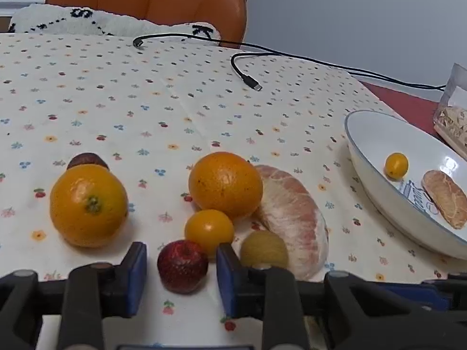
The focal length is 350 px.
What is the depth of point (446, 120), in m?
0.481
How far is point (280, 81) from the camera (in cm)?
45.5
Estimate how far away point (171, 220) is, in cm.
20.1
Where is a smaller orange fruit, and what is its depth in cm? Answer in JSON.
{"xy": [210, 228], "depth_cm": 17.2}
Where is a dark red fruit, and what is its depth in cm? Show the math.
Location: (181, 264)
Edges: (157, 266), (207, 266)
Span in the image = 207 - 157 = 50 px
Physical span ~ 2.3 cm
Distance = focal length * physical span / span in the image = 350 * 2.3 / 50 = 16.1 cm
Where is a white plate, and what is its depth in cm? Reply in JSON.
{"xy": [374, 134], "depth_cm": 32.5}
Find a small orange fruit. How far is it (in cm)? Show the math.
Location: (223, 183)
Edges: (190, 171), (261, 197)
Span in the image = sqrt((261 - 190)**2 + (197 - 171)**2) = 76 px
Physical span ~ 4.3 cm
Distance = focal length * physical span / span in the image = 350 * 4.3 / 76 = 19.8 cm
